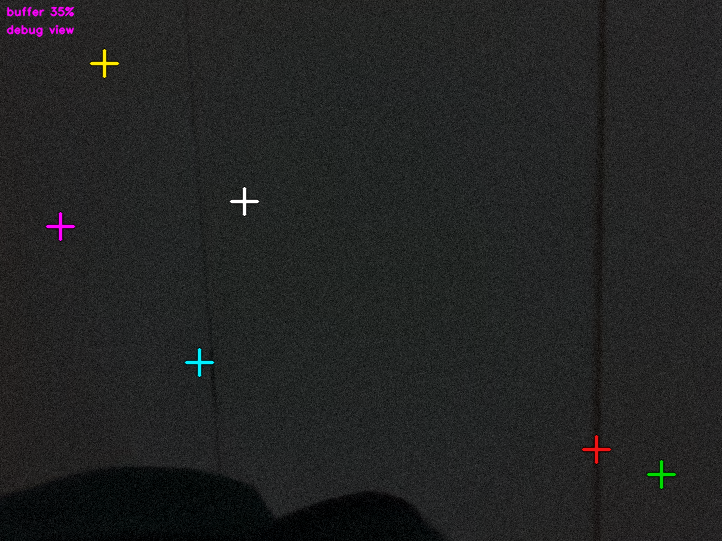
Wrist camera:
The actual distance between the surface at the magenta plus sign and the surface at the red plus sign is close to 660 mm.
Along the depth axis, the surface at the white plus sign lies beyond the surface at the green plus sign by 215 mm.
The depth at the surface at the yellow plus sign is 791 mm.
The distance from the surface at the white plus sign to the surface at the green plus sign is 354 mm.
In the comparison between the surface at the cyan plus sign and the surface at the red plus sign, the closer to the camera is the surface at the red plus sign.
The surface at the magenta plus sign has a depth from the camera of 913 mm.
